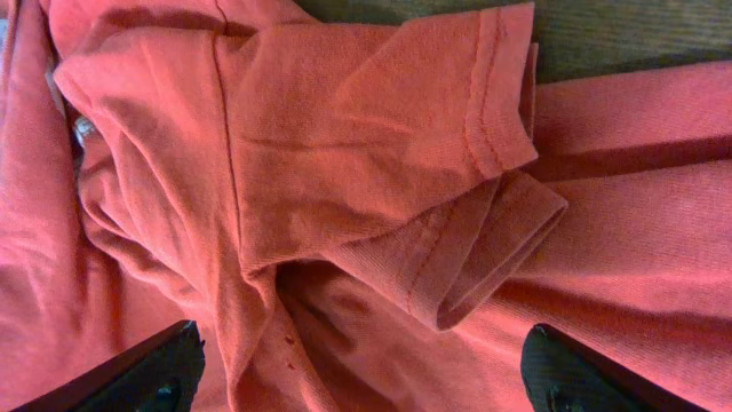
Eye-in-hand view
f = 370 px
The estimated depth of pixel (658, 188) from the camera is 3.6 inches.
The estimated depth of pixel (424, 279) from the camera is 3.9 inches.
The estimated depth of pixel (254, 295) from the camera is 4.7 inches.
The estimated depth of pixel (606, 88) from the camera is 3.8 inches.
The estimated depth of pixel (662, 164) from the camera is 3.7 inches.
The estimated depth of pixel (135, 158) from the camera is 6.1 inches.
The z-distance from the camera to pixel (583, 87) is 3.9 inches.
